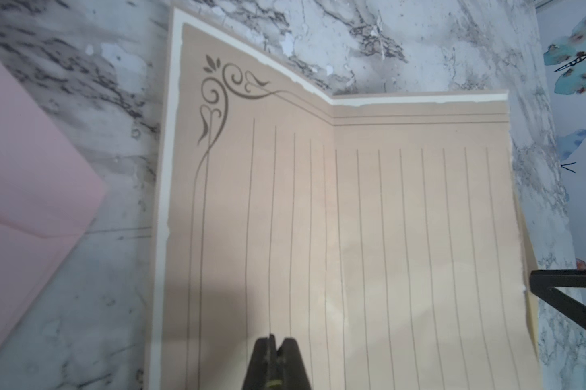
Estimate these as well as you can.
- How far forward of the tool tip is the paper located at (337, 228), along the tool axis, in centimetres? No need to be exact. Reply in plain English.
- The forward distance from the fingertips along the gripper's axis to the paper located at (337, 228) is 6 centimetres.
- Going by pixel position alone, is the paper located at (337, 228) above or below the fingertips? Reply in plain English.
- The paper located at (337, 228) appears above the fingertips in the picture.
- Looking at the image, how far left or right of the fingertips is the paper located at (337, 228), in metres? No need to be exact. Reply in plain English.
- Measured sideways from the fingers, the position of the paper located at (337, 228) is 0.04 metres to the right.
